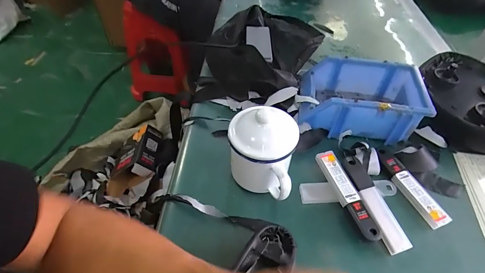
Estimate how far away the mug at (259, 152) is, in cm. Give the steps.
Edge pixels: (275, 107), (275, 199)
Physical span ≈ 11.4 cm
Span in the image = 199 - 107 = 92 px
Focal length ≈ 290 px
Distance = focal length · physical span / span in the image = 290 · 11.4 / 92 = 35.9 cm
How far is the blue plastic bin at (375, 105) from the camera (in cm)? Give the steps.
Edge pixels: (299, 93), (434, 108)
Physical span ≈ 21.8 cm
Span in the image = √((434 - 299)² + (108 - 93)²) = 136 px
Distance = focal length · physical span / span in the image = 290 · 21.8 / 136 = 46.5 cm
